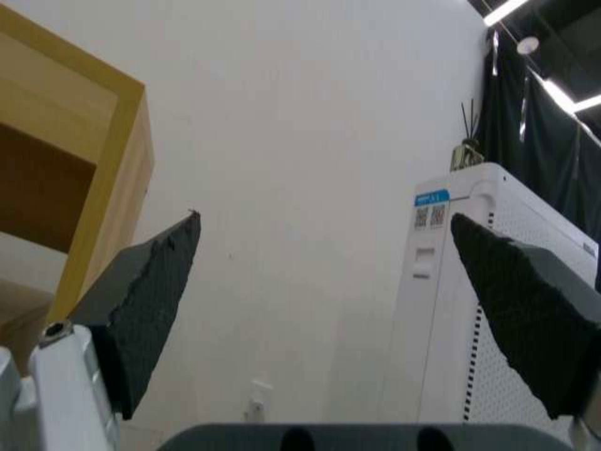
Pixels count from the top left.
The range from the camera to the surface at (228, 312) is 1.08 metres.
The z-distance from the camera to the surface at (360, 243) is 1.27 metres.
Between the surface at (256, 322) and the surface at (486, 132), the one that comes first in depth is the surface at (256, 322).
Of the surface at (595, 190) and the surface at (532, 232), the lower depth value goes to the surface at (532, 232).
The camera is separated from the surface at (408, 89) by 1.39 metres.
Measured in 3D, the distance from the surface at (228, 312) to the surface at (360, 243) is 0.57 metres.
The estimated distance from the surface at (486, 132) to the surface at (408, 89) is 0.47 metres.
